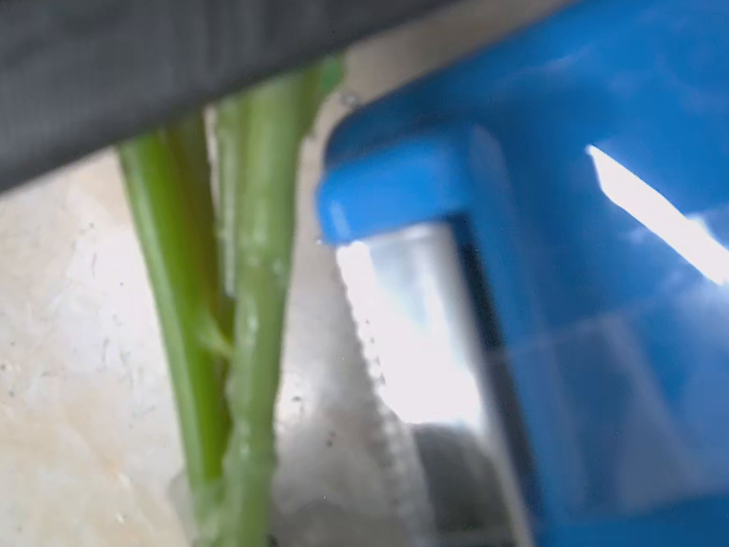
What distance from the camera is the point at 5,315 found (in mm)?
103

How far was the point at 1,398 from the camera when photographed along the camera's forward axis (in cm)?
10.9

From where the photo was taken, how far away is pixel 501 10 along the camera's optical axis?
2.90 inches

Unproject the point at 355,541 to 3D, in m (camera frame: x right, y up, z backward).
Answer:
(-0.003, -0.042, -0.096)

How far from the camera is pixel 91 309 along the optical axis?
0.321ft

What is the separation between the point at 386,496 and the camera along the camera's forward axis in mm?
93

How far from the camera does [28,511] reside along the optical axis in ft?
0.375

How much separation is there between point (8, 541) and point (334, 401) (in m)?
0.094

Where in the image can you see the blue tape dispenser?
(721, 231)

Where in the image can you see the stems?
(247,315)

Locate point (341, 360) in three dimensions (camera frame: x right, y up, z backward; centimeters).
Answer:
(-0.4, -1.3, -8.9)

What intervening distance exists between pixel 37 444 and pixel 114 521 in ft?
0.078

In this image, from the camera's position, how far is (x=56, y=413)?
0.106 m

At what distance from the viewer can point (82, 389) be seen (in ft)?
0.337
